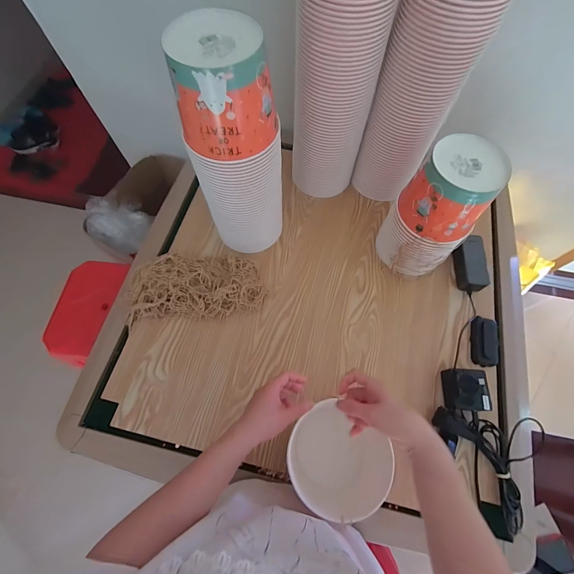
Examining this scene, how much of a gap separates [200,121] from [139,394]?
537 millimetres

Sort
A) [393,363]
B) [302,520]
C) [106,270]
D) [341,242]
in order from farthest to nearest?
[106,270] → [341,242] → [393,363] → [302,520]

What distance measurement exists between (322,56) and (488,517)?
2.866 feet

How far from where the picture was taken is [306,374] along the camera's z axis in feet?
2.089

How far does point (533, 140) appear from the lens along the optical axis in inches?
40.90

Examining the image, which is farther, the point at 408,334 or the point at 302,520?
the point at 408,334

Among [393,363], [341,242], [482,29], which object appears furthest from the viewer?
[341,242]

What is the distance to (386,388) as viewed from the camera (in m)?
0.628

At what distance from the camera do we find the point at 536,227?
1130 mm

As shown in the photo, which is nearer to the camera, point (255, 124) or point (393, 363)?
point (255, 124)

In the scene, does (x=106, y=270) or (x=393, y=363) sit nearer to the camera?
(x=393, y=363)

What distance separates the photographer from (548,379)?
143.4 cm

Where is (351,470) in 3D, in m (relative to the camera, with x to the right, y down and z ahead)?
(0.121, 0.342, 0.562)

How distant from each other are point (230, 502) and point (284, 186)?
70.8cm

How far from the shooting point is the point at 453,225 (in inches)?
21.00

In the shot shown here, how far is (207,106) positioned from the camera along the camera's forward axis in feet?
1.276

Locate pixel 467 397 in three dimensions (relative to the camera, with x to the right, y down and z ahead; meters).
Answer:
(0.344, 0.208, 0.561)

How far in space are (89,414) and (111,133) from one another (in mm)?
1024

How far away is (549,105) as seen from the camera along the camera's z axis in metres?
0.968

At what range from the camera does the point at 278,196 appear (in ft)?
2.145

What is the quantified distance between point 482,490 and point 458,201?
1.738 feet

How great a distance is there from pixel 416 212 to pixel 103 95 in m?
1.128

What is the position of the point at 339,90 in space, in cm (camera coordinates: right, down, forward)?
(9.9, -36.7, 54.0)
